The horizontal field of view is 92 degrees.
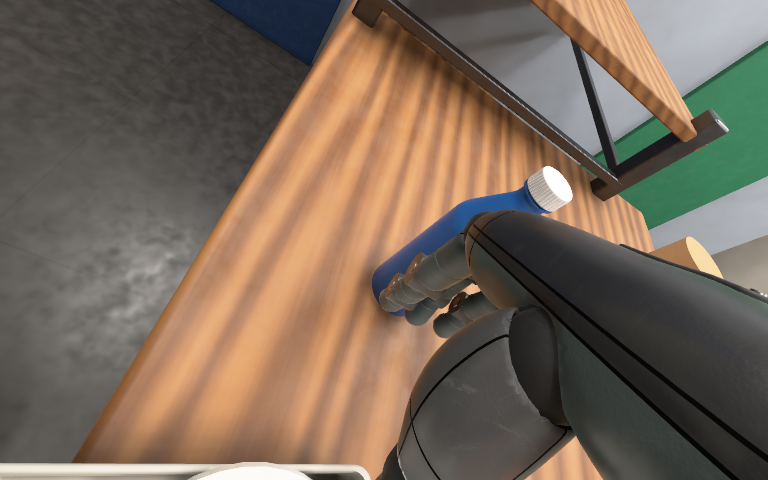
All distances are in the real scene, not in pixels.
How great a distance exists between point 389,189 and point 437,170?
13.0 cm

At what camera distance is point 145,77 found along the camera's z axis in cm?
132.3

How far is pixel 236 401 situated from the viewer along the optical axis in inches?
12.54

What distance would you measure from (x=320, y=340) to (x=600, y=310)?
0.344 meters

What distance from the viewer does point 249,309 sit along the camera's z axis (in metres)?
0.360

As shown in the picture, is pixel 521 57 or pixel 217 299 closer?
pixel 217 299

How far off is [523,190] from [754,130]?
2.156 m

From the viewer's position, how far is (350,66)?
64.4 cm

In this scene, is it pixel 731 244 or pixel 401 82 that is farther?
pixel 731 244

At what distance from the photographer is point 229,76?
5.041 feet

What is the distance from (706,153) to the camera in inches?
71.70

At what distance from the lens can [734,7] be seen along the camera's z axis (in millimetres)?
1386

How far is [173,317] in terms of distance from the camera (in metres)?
0.323

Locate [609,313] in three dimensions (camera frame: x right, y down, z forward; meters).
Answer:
(0.042, 0.014, 0.069)

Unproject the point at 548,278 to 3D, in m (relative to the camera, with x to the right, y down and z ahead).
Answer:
(0.039, 0.009, 0.087)

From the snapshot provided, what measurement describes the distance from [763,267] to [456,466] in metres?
3.513

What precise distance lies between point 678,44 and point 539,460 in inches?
79.97

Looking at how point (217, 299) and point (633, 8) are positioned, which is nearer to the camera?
point (217, 299)

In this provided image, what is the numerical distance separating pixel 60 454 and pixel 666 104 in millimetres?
1469

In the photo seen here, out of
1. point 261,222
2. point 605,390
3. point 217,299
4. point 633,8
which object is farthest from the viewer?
point 633,8

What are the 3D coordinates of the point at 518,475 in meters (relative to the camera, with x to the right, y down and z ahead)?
(0.031, 0.054, 0.085)

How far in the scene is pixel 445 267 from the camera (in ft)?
0.540

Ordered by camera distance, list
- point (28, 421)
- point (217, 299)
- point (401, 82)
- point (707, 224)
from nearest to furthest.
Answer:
point (217, 299), point (401, 82), point (28, 421), point (707, 224)
